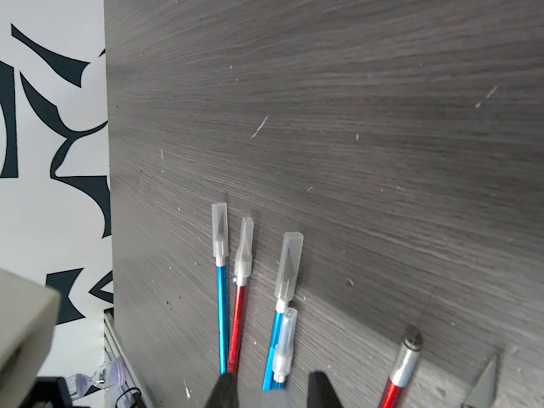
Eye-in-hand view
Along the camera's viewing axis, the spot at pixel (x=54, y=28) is 54.2 centimeters out.
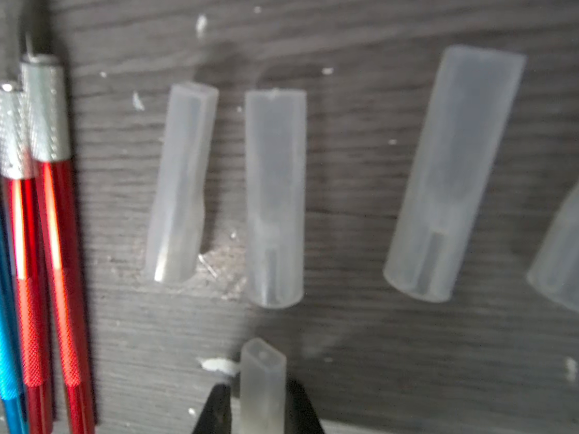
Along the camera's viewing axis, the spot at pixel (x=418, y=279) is 7.5 centimeters out.
